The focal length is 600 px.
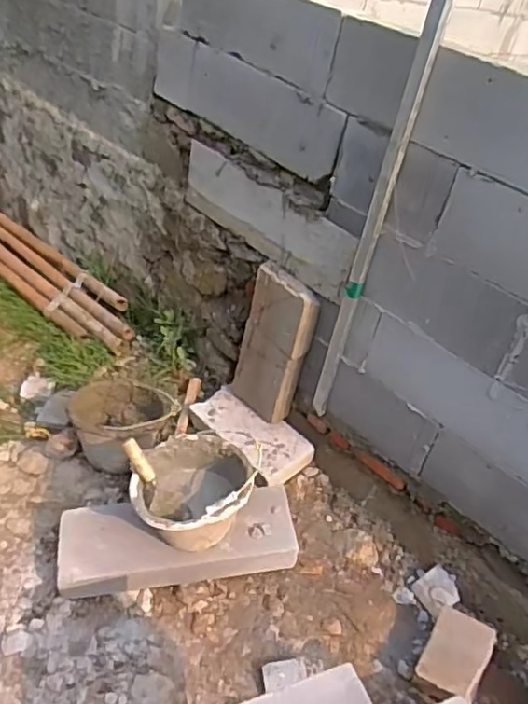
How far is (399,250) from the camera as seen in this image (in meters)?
1.423

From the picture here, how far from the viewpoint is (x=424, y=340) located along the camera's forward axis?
1.451 metres

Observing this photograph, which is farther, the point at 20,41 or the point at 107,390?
the point at 20,41

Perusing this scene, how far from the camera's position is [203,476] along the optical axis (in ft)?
4.926

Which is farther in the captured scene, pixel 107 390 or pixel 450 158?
pixel 107 390

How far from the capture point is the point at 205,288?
196.8cm

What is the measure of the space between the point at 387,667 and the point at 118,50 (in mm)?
1994

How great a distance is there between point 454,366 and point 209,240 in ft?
2.871

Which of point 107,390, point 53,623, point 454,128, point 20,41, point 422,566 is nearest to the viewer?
point 454,128

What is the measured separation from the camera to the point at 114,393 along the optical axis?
1843 millimetres

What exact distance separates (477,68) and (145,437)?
3.991 ft

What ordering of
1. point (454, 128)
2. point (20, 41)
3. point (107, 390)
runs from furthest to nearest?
point (20, 41) → point (107, 390) → point (454, 128)

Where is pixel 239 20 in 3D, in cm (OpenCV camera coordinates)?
(-6.5, -87.4, 158.6)

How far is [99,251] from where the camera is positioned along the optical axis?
7.677 feet

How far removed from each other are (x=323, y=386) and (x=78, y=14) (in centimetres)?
154.9

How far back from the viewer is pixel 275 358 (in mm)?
1727

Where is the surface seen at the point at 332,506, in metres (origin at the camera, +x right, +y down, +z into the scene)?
(0.200, 0.453, 1.739)

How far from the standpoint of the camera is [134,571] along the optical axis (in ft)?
4.867

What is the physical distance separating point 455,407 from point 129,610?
0.940m

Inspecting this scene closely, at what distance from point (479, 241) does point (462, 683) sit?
97.5 cm

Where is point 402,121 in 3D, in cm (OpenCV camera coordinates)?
(30.2, -50.2, 130.6)

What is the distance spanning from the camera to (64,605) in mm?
1448

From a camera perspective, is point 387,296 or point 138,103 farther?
point 138,103
